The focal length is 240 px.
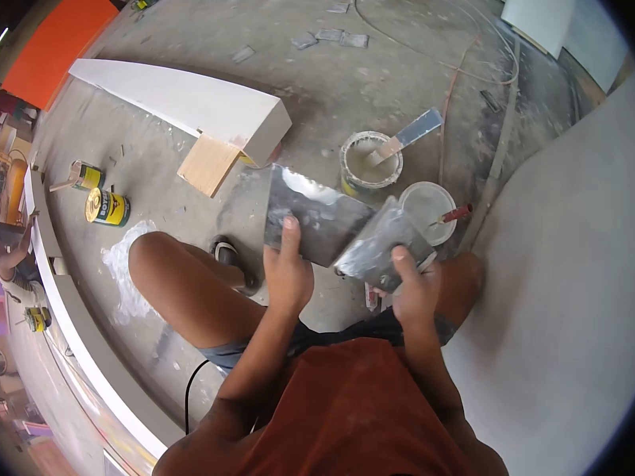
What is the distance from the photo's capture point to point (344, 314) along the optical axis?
779 mm

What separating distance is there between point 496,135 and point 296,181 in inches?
37.58

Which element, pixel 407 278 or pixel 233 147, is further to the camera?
pixel 233 147

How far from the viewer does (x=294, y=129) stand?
0.85 m

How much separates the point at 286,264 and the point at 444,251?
65.0 centimetres

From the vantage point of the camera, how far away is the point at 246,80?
2.956ft

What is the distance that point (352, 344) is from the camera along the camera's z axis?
1.340 feet

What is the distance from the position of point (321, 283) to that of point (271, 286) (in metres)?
0.48

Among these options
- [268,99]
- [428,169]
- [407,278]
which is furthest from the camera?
[428,169]

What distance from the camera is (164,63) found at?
104.8 cm

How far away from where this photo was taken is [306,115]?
0.85 metres

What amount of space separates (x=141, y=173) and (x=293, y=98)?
0.81 meters

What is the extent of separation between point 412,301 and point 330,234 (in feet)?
0.46

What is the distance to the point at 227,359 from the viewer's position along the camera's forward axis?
1.214ft

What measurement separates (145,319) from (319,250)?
40.92 inches

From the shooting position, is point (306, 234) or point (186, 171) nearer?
point (306, 234)

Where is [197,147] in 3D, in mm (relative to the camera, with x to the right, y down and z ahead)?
(-360, -273, 636)

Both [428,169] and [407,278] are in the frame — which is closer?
[407,278]

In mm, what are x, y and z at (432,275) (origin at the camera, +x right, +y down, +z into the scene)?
(149, 49, 289)

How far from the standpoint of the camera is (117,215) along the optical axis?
0.84 metres

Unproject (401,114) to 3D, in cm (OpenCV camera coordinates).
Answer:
(32.2, -45.7, 79.2)

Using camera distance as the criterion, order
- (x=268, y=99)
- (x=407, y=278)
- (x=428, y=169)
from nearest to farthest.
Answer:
(x=407, y=278) < (x=268, y=99) < (x=428, y=169)

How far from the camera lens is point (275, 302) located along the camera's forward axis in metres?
0.31
